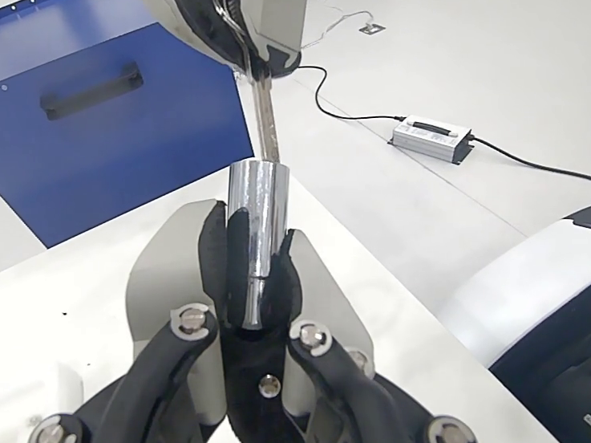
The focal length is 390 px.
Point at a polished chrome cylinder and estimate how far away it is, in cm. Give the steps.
Position in the image: (259, 184)
Opposite edges: (251, 329), (260, 160)
Size in pixels = √((260 − 251)² + (329 − 160)²) = 169 px
True size ≈ 5.0 cm
Distance from the camera = focal length × true size / size in pixels = 390 × 5.0 / 169 = 11.5 cm
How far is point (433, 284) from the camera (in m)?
1.088
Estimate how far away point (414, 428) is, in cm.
7.5
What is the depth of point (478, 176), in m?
1.333
